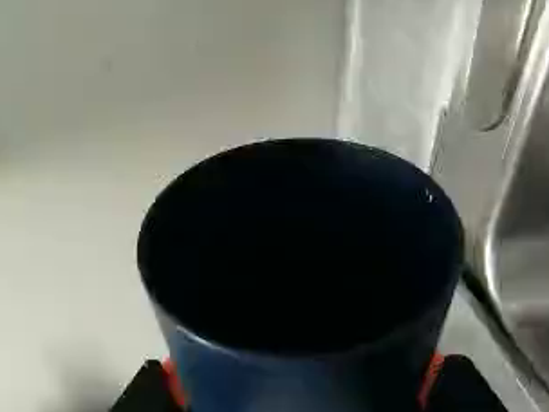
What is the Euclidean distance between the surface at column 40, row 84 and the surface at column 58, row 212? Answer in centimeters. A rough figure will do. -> Just about 13 cm.
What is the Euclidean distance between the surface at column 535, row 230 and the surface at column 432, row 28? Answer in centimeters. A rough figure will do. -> Just about 20 cm.
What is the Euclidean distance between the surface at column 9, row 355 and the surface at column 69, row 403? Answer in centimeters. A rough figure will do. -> Just about 12 cm.
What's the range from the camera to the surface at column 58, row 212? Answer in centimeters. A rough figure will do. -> Close to 46 cm.
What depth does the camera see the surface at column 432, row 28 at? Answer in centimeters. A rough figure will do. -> 39 cm, roughly.
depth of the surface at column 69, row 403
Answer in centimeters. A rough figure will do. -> 61 cm from the camera.
